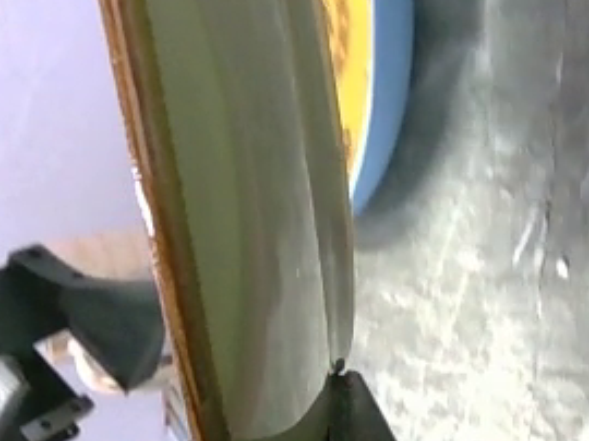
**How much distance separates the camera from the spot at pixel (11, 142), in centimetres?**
70.4 centimetres from the camera.

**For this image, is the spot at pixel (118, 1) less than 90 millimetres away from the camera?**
Yes

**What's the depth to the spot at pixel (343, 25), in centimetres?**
Maybe 33.3 centimetres.

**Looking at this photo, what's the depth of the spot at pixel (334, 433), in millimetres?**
Roughly 110 millimetres.

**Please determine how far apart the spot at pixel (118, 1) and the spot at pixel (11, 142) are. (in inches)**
About 26.5 inches apart.

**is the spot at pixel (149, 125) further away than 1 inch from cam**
Yes

